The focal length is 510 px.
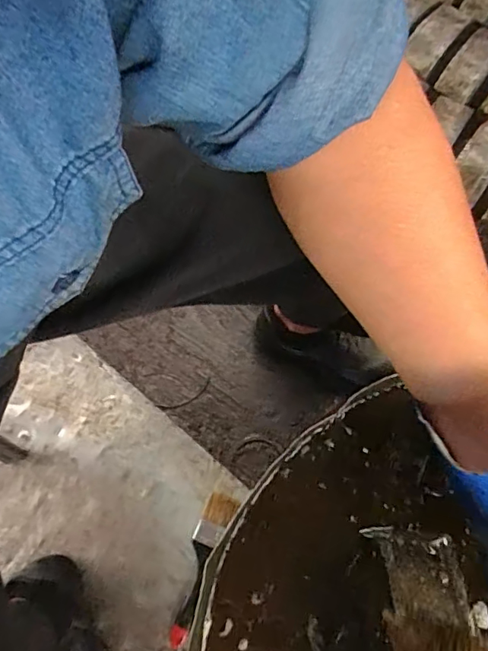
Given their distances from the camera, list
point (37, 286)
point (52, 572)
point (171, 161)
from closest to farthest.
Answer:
point (37, 286) < point (171, 161) < point (52, 572)

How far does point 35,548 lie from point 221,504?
0.285m

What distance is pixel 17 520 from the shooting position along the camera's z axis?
78.2 centimetres

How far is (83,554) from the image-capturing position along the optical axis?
0.756 m

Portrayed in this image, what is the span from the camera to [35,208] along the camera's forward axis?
0.736ft

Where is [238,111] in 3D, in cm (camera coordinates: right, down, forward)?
(-0.2, -9.2, 22.4)

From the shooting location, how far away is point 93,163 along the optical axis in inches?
9.33

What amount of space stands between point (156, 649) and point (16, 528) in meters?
0.274

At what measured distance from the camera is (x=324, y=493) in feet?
1.567

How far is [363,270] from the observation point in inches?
10.94

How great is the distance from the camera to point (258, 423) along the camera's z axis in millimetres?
804

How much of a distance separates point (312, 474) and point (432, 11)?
803 millimetres

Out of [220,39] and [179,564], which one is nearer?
[220,39]

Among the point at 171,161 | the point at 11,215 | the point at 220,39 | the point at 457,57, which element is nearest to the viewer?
the point at 220,39

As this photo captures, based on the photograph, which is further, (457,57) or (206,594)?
(457,57)

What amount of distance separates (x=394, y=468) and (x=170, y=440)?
1.358 ft

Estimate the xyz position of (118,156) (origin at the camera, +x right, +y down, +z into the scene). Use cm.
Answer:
(-5.7, -7.7, 24.1)

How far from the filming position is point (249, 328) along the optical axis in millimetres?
864

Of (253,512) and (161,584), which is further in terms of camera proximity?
(161,584)

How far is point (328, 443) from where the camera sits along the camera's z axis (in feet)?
1.610

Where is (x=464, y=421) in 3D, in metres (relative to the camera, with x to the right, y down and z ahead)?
(0.126, 0.056, 0.283)

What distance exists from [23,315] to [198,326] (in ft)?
2.010

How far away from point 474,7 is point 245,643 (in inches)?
39.40
